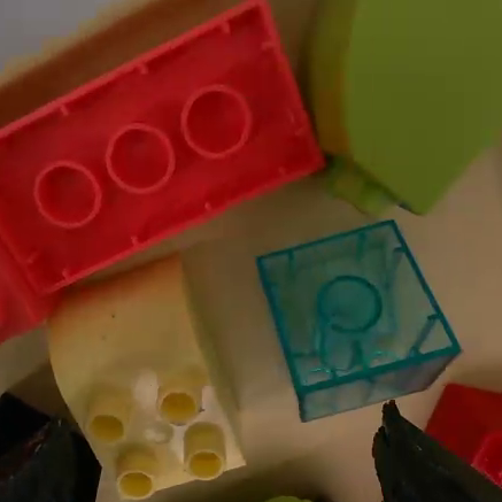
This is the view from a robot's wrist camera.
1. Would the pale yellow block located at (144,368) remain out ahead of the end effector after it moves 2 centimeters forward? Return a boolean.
false
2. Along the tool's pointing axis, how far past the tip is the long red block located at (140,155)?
0.021 meters
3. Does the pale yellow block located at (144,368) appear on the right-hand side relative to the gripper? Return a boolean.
false
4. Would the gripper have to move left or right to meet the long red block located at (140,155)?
left
